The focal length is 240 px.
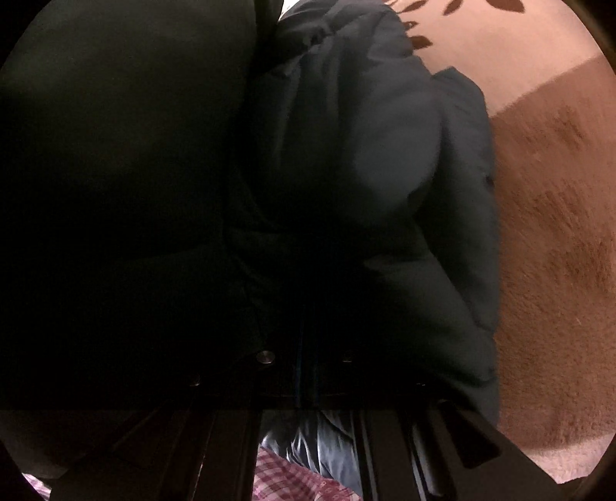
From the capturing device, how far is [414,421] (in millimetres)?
47

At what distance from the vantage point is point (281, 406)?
0.063m

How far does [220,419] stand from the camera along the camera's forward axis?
50mm

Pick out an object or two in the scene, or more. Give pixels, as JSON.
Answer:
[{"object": "jacket", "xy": [366, 174]}]
